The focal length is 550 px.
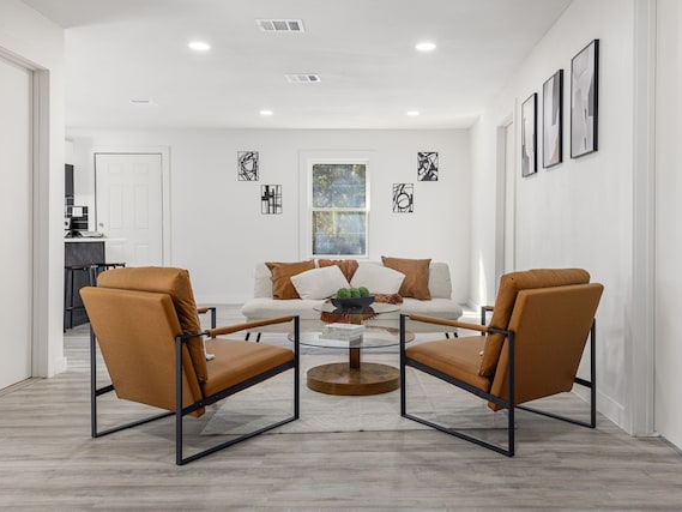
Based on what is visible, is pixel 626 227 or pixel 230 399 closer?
pixel 626 227

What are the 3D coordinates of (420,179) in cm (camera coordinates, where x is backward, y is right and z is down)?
(-831, 119, -115)

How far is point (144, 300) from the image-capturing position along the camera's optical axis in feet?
7.69

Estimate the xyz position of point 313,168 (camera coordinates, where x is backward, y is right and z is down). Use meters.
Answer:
(-8.40, -0.42, -1.33)

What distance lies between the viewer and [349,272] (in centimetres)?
545

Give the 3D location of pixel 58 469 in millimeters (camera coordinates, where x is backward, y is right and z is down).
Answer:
(-2419, -1235, 932)

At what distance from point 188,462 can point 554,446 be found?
1709 millimetres

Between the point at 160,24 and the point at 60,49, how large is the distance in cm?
79

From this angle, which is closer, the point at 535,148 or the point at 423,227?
the point at 535,148

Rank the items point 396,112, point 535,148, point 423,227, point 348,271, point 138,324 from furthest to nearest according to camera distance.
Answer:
point 423,227, point 396,112, point 348,271, point 535,148, point 138,324

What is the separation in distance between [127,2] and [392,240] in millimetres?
5278

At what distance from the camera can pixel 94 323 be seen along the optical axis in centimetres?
262

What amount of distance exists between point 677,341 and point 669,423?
42 centimetres

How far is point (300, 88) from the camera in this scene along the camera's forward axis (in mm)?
5957

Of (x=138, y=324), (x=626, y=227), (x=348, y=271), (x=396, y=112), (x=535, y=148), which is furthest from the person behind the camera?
(x=396, y=112)

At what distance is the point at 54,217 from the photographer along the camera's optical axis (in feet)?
13.3

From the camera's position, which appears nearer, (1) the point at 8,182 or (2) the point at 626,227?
(2) the point at 626,227

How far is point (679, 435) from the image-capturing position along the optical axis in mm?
2607

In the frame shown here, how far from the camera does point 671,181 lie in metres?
2.65

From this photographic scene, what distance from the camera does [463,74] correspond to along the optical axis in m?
5.49

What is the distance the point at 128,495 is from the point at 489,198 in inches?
210

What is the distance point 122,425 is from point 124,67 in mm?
3662

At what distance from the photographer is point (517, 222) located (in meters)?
5.20
